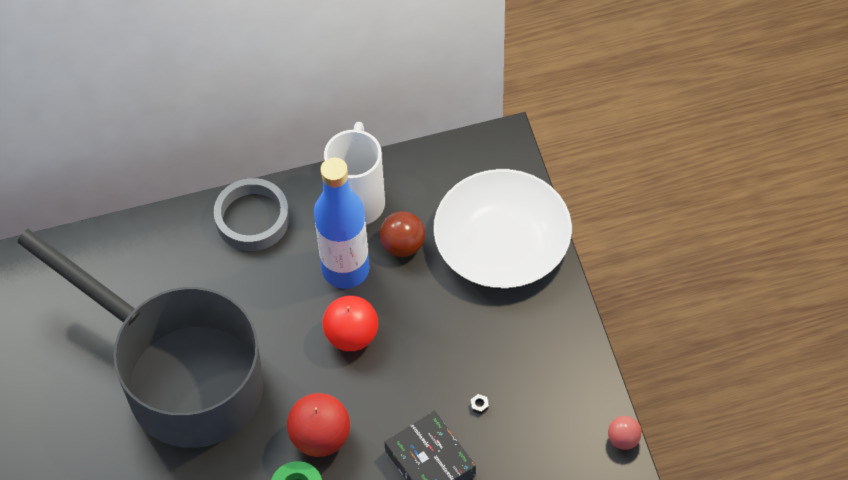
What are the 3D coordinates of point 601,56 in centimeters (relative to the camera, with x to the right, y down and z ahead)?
(30.3, -31.3, 342.8)

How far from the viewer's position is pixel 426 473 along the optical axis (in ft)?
7.702

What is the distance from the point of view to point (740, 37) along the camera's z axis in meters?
3.442

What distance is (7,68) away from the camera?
2.480 meters

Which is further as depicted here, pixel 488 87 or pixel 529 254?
pixel 488 87

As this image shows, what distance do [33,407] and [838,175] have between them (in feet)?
4.829

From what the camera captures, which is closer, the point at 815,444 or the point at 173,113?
the point at 173,113

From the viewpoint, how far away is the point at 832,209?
10.707ft

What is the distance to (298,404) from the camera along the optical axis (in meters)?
2.362

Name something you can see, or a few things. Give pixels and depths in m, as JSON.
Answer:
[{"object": "bowl", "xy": [502, 228], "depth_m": 2.542}, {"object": "ball", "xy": [402, 234], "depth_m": 2.484}]

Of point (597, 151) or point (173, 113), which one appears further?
point (597, 151)

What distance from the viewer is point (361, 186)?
8.118 feet

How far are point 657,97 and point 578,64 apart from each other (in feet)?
0.485

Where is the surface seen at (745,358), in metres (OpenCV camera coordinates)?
(0.501, 0.184, 3.130)

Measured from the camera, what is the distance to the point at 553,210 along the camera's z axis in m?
2.533

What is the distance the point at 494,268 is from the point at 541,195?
0.114m

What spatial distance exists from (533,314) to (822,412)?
78.3 cm

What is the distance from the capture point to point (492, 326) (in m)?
2.476
